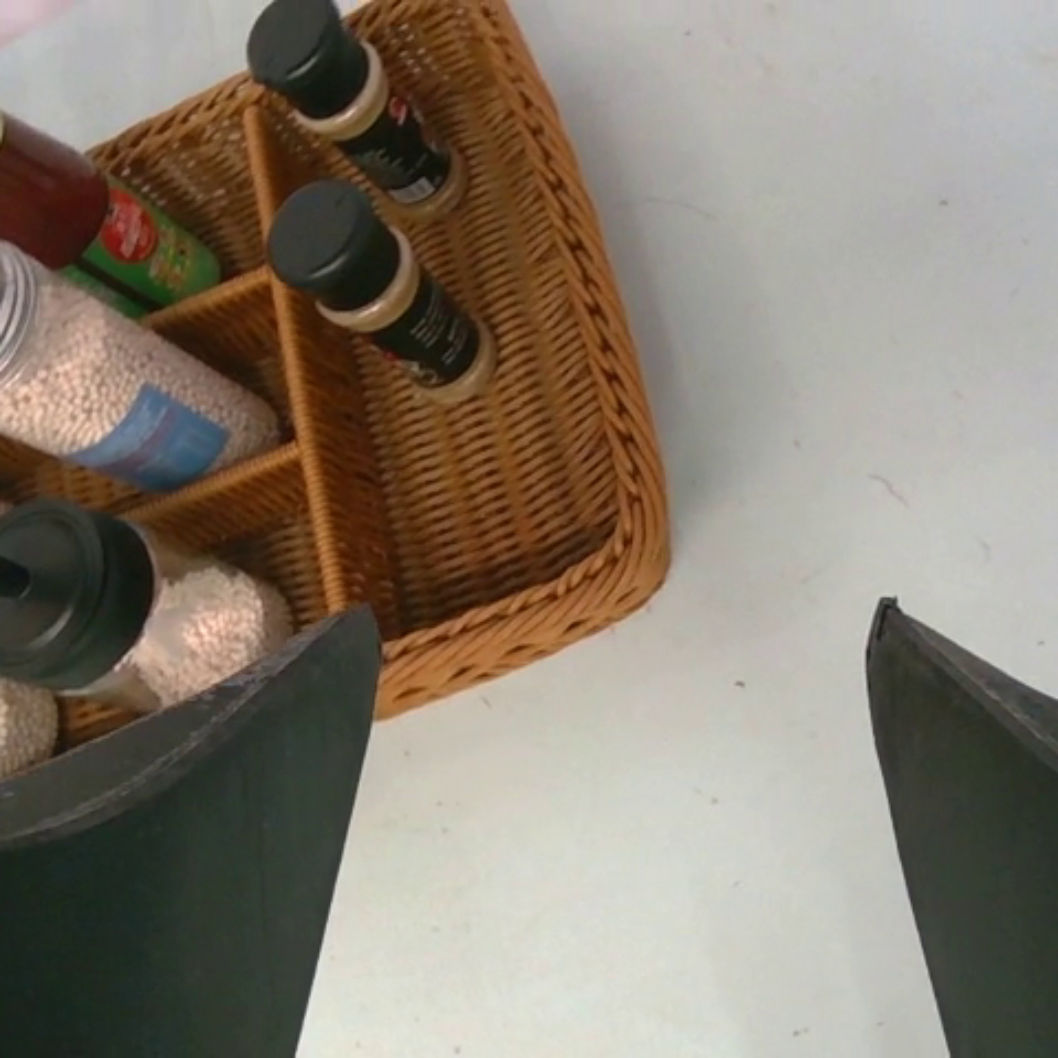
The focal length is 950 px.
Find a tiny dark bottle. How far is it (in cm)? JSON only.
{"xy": [344, 263], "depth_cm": 31.3}
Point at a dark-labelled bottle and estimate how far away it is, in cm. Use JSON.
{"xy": [14, 181], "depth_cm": 35.1}
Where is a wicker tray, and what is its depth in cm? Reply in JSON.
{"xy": [468, 516], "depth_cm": 39.6}
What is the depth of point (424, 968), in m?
0.361
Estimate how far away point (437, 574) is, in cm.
39.5
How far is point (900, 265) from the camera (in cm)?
38.0
